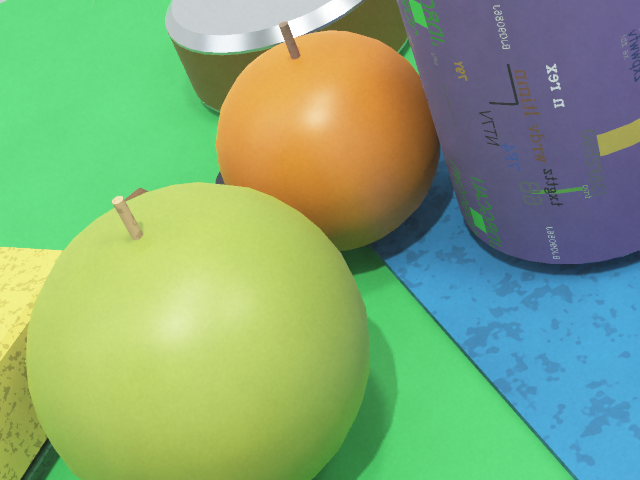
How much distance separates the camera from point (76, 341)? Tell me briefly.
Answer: Estimated at 22.4 centimeters.
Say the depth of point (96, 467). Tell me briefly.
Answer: I'd say 22.9 centimeters.
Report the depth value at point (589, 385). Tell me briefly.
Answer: I'd estimate 25.5 centimeters.
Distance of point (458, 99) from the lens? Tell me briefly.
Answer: Roughly 25.7 centimeters from the viewpoint.
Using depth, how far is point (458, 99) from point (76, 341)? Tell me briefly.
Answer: My estimate is 10.2 centimeters.
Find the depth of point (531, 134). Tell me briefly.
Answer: Maybe 25.2 centimeters.
